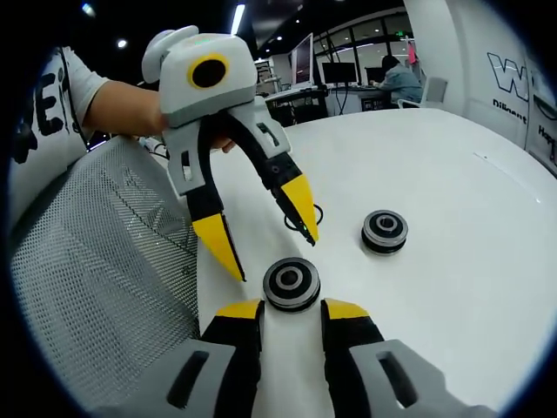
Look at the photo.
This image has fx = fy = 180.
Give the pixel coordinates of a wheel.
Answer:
291,282
